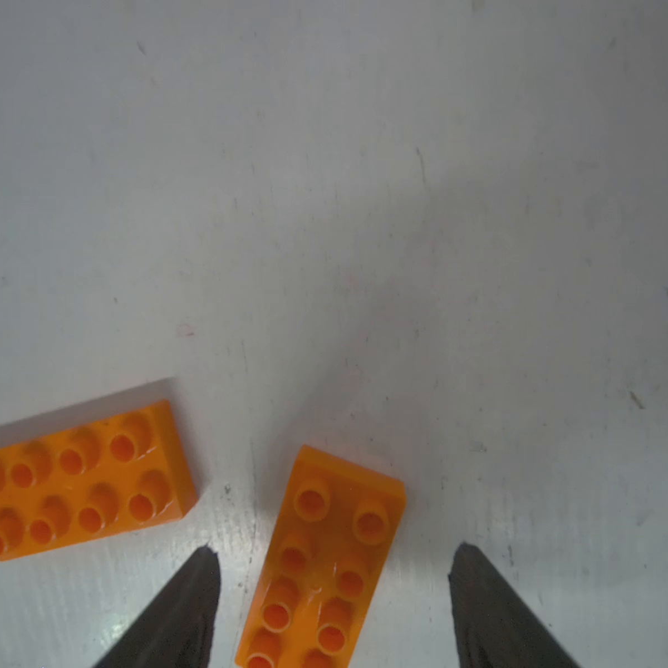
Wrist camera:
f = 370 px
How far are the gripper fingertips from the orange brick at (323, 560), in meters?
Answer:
0.004
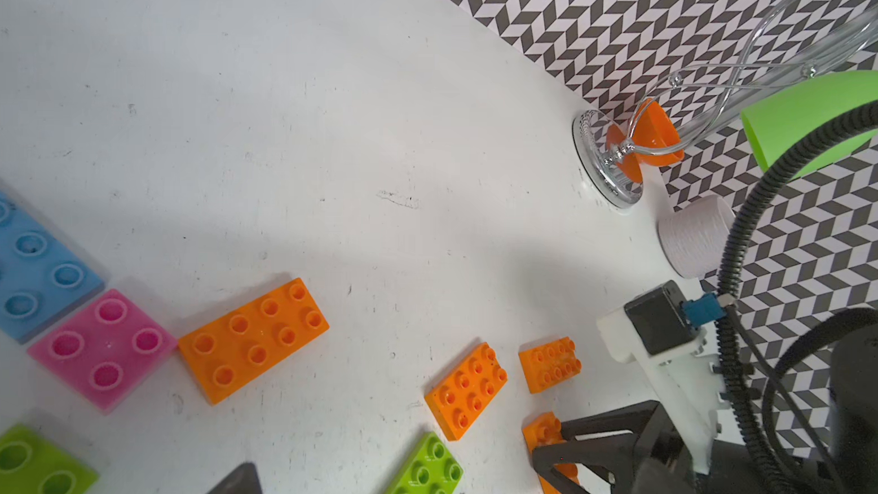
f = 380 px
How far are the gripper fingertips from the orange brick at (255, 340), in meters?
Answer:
0.124
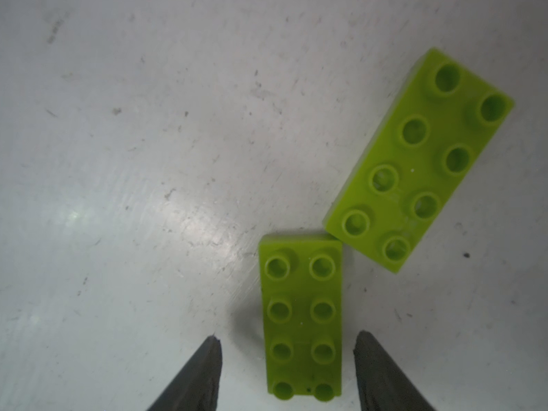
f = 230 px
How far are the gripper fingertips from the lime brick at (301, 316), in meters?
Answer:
0.018
